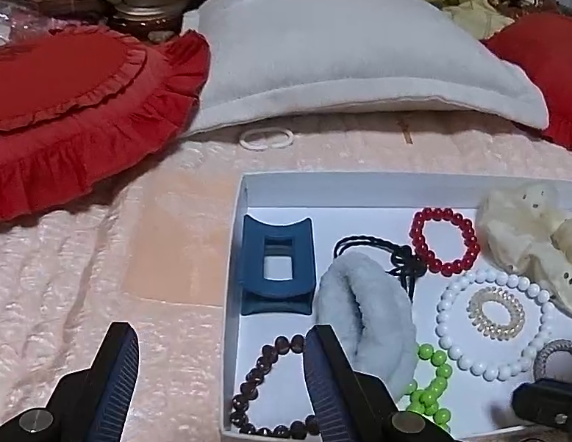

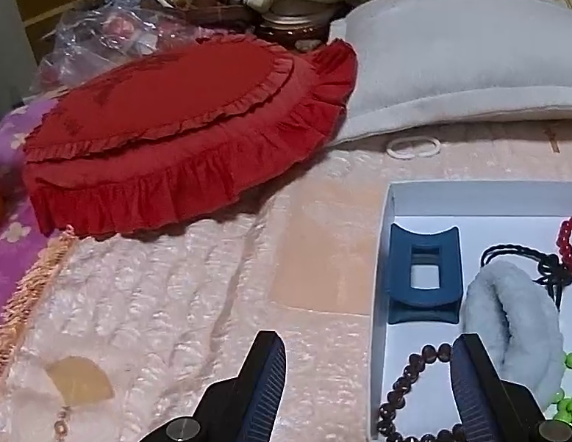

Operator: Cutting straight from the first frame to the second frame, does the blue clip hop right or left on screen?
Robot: right
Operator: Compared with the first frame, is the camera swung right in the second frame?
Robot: no
